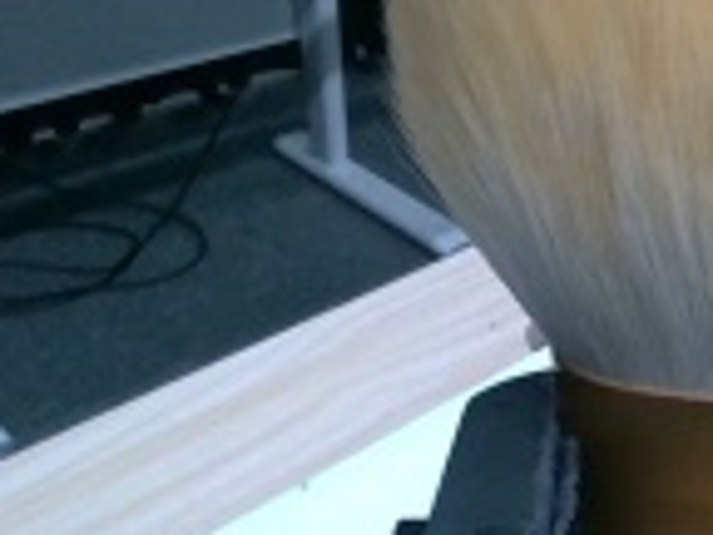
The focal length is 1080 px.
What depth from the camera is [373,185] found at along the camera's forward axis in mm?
1994

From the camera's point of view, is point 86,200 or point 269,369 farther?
point 86,200

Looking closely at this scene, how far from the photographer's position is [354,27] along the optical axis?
243.8cm

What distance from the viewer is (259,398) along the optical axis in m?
0.42

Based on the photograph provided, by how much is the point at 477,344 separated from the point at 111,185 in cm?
171.5

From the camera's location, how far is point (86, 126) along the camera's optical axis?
2.28 metres

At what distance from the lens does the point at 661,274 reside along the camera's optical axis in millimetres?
78

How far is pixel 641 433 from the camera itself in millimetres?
87

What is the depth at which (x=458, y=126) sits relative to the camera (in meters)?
0.08

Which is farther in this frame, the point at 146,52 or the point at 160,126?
the point at 160,126

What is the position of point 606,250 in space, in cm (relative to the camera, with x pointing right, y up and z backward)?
(1.9, 0.1, -8.0)

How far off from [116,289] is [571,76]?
5.804 ft

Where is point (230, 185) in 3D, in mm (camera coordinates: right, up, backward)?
(-213, 142, -2079)

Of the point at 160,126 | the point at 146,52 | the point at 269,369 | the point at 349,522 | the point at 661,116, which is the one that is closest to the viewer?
the point at 661,116

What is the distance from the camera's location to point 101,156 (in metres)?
2.19

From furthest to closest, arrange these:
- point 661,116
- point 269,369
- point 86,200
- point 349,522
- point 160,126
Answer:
point 160,126 > point 86,200 > point 269,369 > point 349,522 > point 661,116

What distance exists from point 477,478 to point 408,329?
0.38 meters

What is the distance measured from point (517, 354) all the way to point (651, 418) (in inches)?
14.13

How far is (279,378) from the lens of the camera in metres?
0.43

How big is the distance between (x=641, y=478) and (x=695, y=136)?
3.1 cm

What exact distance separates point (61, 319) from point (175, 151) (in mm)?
551

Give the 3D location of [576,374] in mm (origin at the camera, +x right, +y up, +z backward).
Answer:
(19, -9, -91)

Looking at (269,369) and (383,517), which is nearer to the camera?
(383,517)
